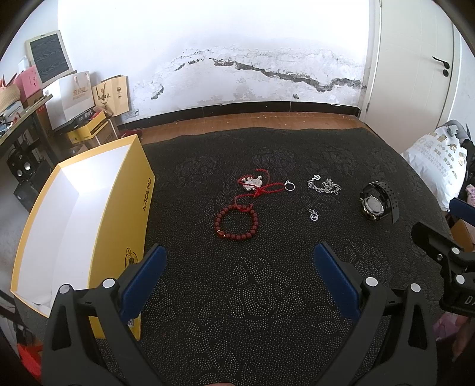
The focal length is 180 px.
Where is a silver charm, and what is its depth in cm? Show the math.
Position in the image: (251, 184)
Endpoints: (243, 184), (262, 182)
Size in pixels = sqrt((262 - 243)^2 + (184 - 182)^2) = 19 px
True size ≈ 3.3 cm
Depth = focal length * true size / size in pixels = 180 * 3.3 / 19 = 31.3 cm
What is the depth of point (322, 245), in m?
0.10
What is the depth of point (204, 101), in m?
1.42
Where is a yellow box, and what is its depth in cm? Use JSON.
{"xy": [85, 229], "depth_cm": 26.4}
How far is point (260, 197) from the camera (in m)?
0.31
